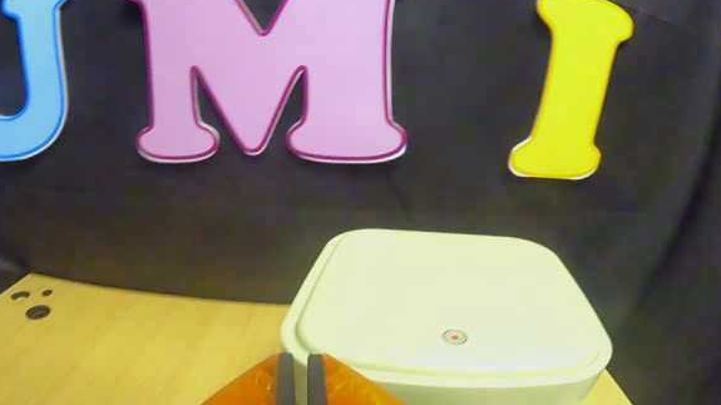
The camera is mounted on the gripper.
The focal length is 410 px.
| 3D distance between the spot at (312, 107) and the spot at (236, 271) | 325mm. |
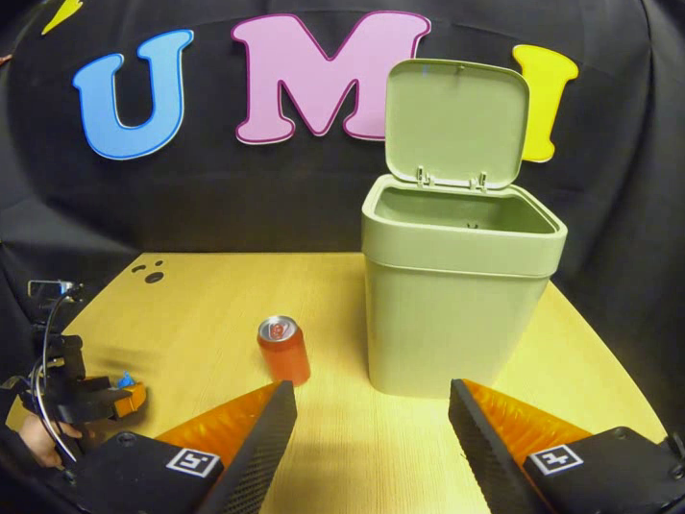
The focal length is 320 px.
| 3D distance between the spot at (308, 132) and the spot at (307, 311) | 383mm. |
